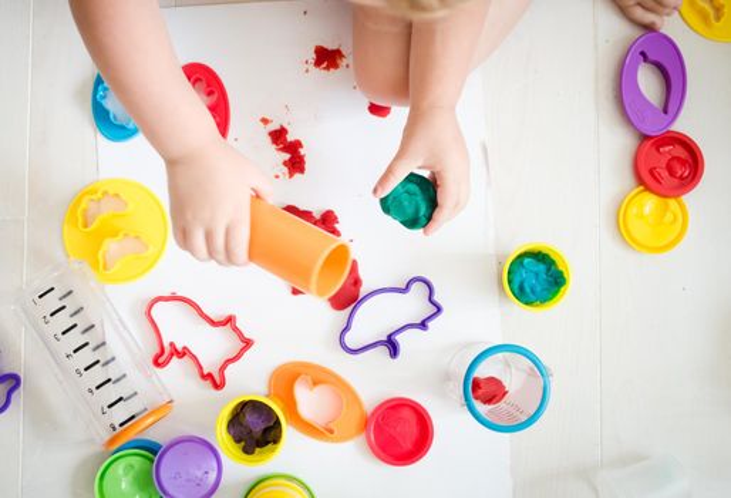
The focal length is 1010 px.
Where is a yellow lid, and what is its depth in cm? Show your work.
Pixel: (115, 229)
Edge pixels: (76, 197), (157, 261)
Size in pixels = √((157 − 76)² + (261 − 197)²) = 103 px
True size ≈ 7.8 cm
Distance = focal length × true size ÷ size in pixels = 1010 × 7.8 ÷ 103 = 76.5 cm
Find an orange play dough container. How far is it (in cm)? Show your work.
Pixel: (297, 251)
Edge pixels: (252, 219), (344, 281)
Size in pixels = √((344 − 252)² + (281 − 219)²) = 111 px
True size ≈ 6.8 cm
Distance = focal length × true size ÷ size in pixels = 1010 × 6.8 ÷ 111 = 61.9 cm
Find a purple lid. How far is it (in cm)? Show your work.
Pixel: (670, 73)
Edge pixels: (650, 134), (656, 32)
Size in pixels = √((656 − 650)² + (134 − 32)²) = 102 px
True size ≈ 7.8 cm
Distance = focal length × true size ÷ size in pixels = 1010 × 7.8 ÷ 102 = 77.2 cm
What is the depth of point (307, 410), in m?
0.755
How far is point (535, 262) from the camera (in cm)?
75.9
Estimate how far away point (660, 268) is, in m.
0.774
